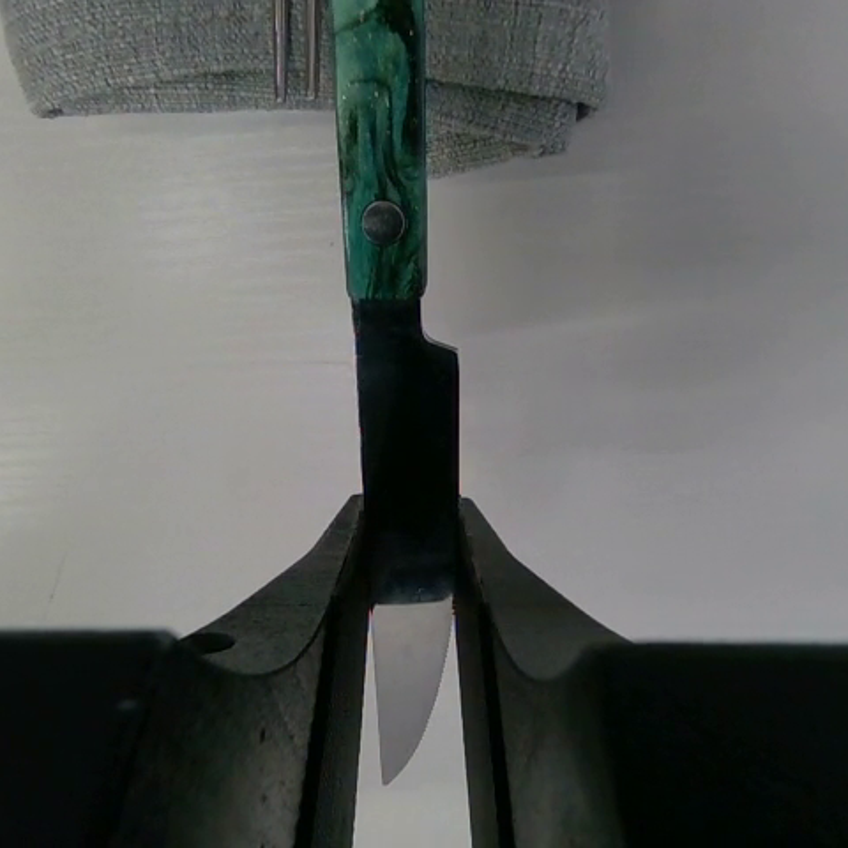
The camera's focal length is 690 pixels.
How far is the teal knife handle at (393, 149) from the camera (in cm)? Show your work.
Actual size ≈ 1.2 cm
Edges: (337, 151), (424, 148)
Size in pixels = √((424 - 337)² + (151 - 148)²) = 87 px
Depth = focal length · actual size / size in pixels = 690 · 1.2 / 87 = 9.5 cm
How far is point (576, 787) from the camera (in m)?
0.036
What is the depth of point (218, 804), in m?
0.042
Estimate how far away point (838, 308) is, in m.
0.174
